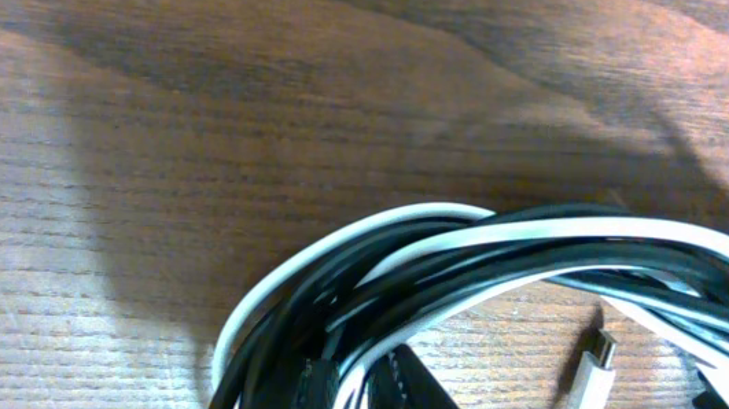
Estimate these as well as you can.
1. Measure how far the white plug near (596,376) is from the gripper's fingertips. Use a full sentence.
The straight-line distance between the gripper tips and the white plug near (596,376) is 0.069 m.
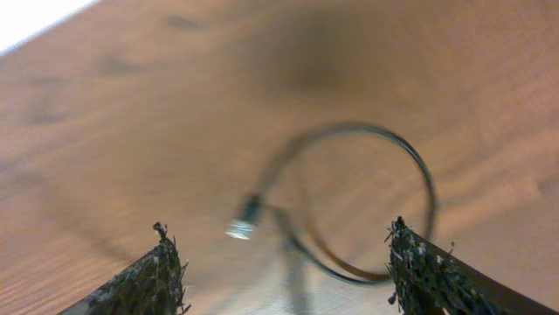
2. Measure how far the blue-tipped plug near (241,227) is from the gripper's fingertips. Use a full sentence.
The straight-line distance between the gripper tips and the blue-tipped plug near (241,227) is 0.150 m.
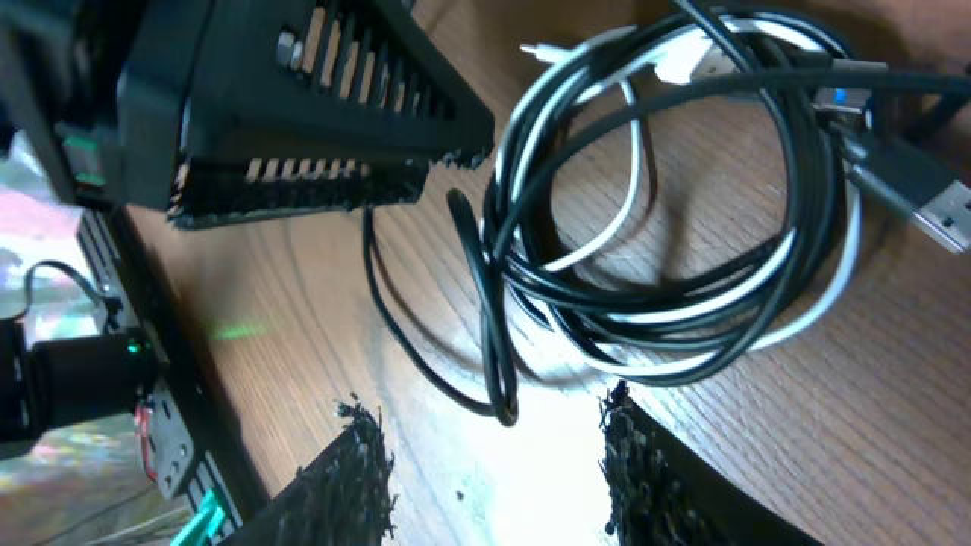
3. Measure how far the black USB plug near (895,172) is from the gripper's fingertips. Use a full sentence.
The straight-line distance between the gripper tips and the black USB plug near (895,172) is 0.122 m.
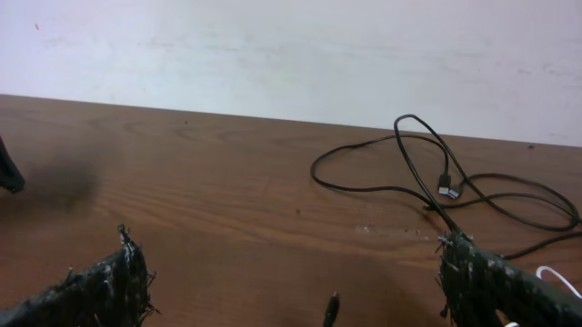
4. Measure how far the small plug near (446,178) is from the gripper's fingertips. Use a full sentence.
The straight-line distance between the gripper tips and the small plug near (446,178) is 0.424 m.
